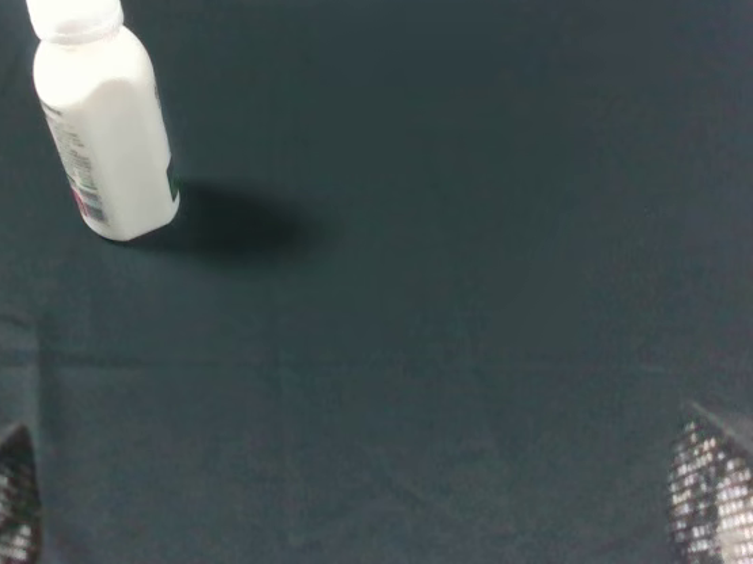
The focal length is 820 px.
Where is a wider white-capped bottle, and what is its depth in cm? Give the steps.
Pixel: (103, 107)
Endpoints: (46, 119), (154, 83)
Size in the image = √((154 - 46)² + (119 - 83)²) = 114 px
True size ≈ 5.6 cm
Depth = focal length × true size / size in the image = 820 × 5.6 / 114 = 40.3 cm
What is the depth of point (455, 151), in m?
0.538
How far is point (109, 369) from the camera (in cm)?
42.5
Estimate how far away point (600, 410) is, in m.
0.409
